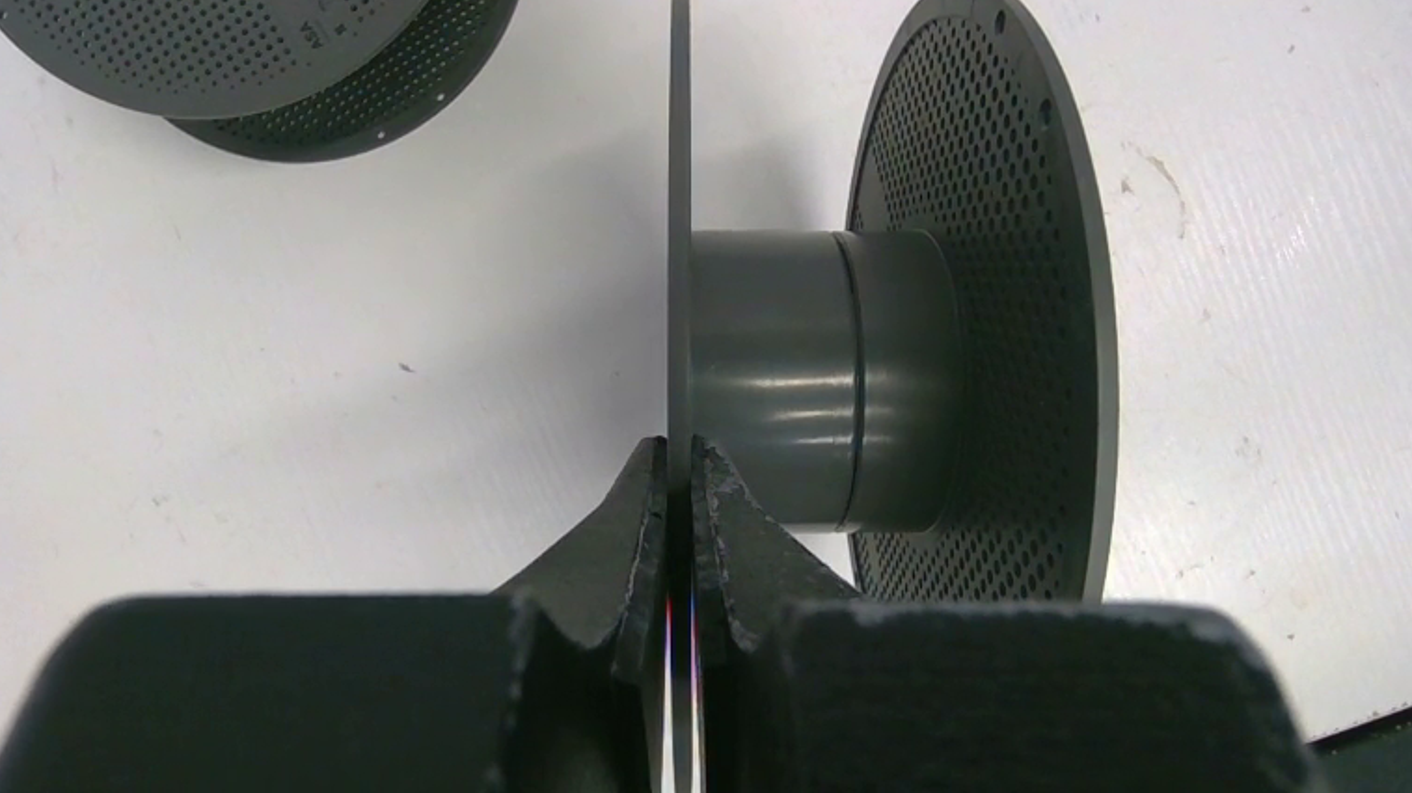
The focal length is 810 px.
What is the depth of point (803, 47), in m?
0.332
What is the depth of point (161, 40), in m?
0.277
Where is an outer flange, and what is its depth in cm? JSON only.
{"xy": [975, 166], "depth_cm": 17.2}
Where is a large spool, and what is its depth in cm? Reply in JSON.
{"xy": [289, 23], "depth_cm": 27.5}
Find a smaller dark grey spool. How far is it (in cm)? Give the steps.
Location: (828, 339)
Endpoints: (826, 233), (826, 529)
Apparent span = 529 - 233 = 296 px
Real span ≈ 7.0 cm
Depth = focal length × real span / apparent span = 810 × 7.0 / 296 = 19.2 cm
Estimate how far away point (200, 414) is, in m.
0.343
